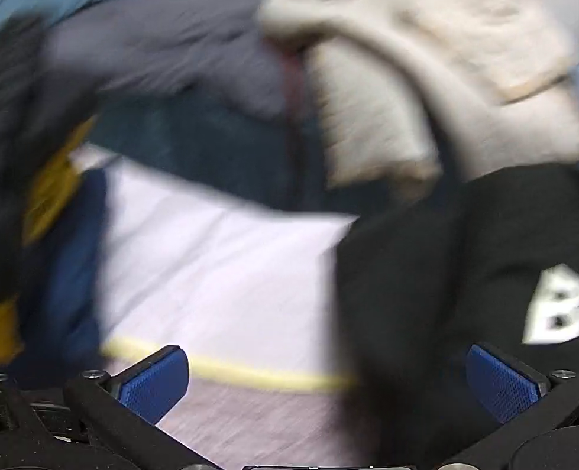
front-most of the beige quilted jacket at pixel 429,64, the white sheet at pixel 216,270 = The white sheet
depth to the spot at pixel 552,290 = 0.276 metres
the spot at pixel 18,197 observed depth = 0.210 metres
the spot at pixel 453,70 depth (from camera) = 0.561 metres
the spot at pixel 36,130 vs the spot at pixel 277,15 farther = The spot at pixel 277,15
